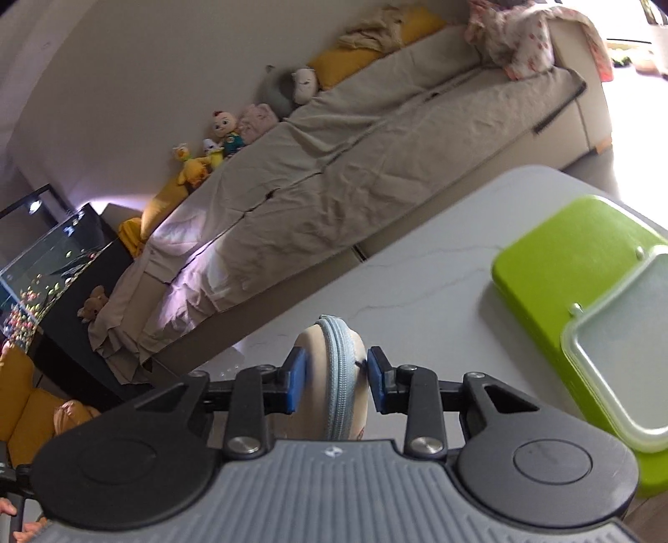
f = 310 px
Let me know whether the beige cover at <334, 175> is farther from the camera than 70 cm. Yep.
Please compare the round beige pouch at <334, 375> and the point at <416, 42> and say which is nearer to the camera. round beige pouch at <334, 375>
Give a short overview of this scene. A gripper is over a pale marbled surface in what looks like a living room. Behind it is a long sofa draped in a beige cover, with stuffed toys and yellow cushions along its back. A lit glass tank stands on a dark cabinet to the left.
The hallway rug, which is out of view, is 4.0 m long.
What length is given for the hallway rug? The hallway rug is given as 4.0 m long.
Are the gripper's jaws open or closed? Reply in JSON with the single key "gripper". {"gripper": "open"}
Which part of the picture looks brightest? The upper right corner
Give me the range from the camera to the lime green tray at <555, 276>. Report lengths in cm. No need to be exact. Digits only. 30
